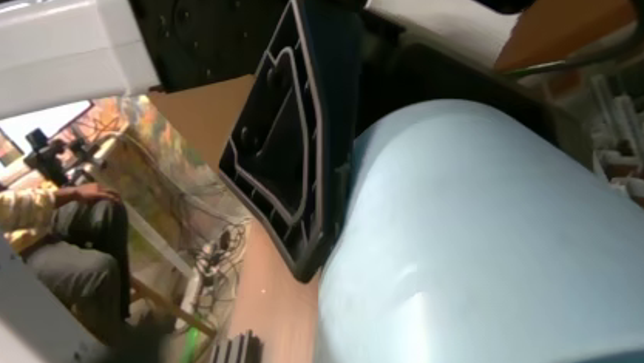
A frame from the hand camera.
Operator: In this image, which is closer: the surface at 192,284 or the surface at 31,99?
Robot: the surface at 31,99
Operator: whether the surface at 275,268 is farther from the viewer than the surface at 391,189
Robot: yes
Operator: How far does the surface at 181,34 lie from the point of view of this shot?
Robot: 22.3 centimetres
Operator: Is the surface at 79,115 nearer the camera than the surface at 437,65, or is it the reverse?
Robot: the surface at 437,65
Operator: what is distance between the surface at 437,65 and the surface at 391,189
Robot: 8.1 centimetres
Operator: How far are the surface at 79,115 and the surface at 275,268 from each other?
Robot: 249.3 centimetres
